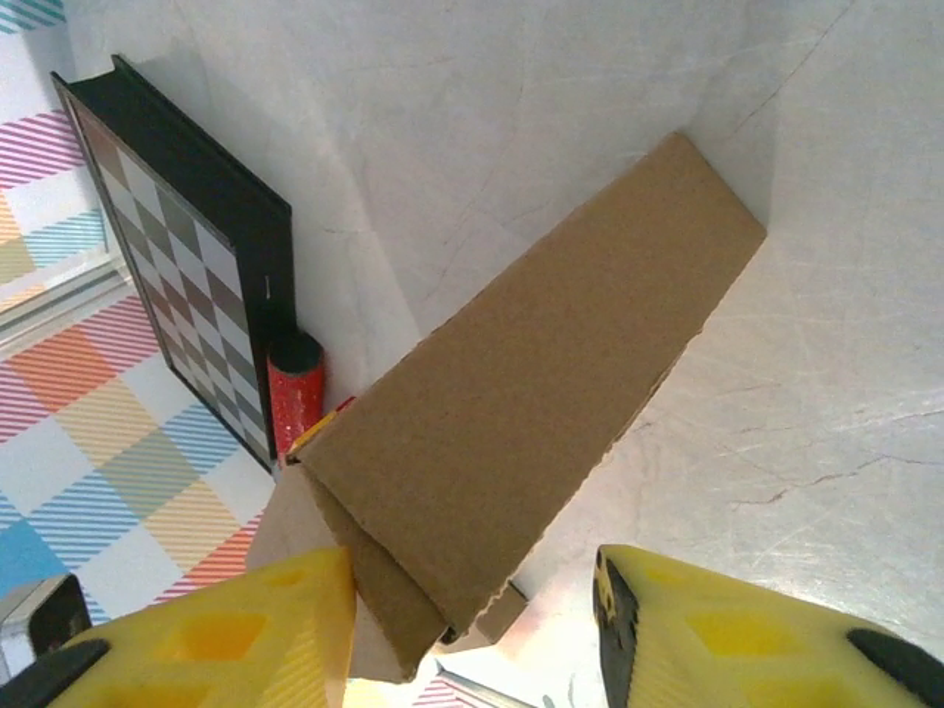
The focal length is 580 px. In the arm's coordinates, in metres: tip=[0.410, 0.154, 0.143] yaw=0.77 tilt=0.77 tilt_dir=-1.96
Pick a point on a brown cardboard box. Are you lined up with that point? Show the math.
Brown cardboard box: at (450, 465)
Where the gripper would land if lowered straight down: (512, 532)
Gap right in the image ≈ -0.014 m
Gap up in the image ≈ 0.006 m
Image right, in the arm's axes = (cos(yaw), sin(yaw)) = (cos(0.77), sin(0.77)) = (0.718, 0.696)
Image up, in the arm's axes = (-sin(yaw), cos(yaw)) = (-0.696, 0.718)
Move = gap right * image right + gap up * image up = -0.014 * (0.718, 0.696) + 0.006 * (-0.696, 0.718) = (-0.014, -0.005) m
Target = tip + move = (0.410, 0.154) + (-0.014, -0.005) = (0.396, 0.149) m
Distance to move = sqrt((-0.014)^2 + (-0.005)^2) = 0.015 m
Lined up (within 0.02 m)? 0.015 < 0.02, so yes
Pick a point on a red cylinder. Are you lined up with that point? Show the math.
Red cylinder: at (297, 357)
Where the gripper would land if lowered straight down: (512, 532)
Gap right in the image ≈ -0.269 m
Gap up in the image ≈ -0.193 m, after correcting for the viewing angle (in raw pixels, the point is above the landing spot)
Image right, in the arm's axes = (cos(yaw), sin(yaw)) = (cos(0.77), sin(0.77)) = (0.718, 0.696)
Image up, in the arm's axes = (-sin(yaw), cos(yaw)) = (-0.696, 0.718)
Move = gap right * image right + gap up * image up = -0.269 * (0.718, 0.696) + (-0.193) * (-0.696, 0.718) = (-0.059, -0.326) m
Target = tip + move = (0.410, 0.154) + (-0.059, -0.326) = (0.351, -0.172) m
Distance to move = sqrt((-0.059)^2 + (-0.326)^2) = 0.331 m
Lined up (within 0.02 m)? 0.331 >= 0.02, so no
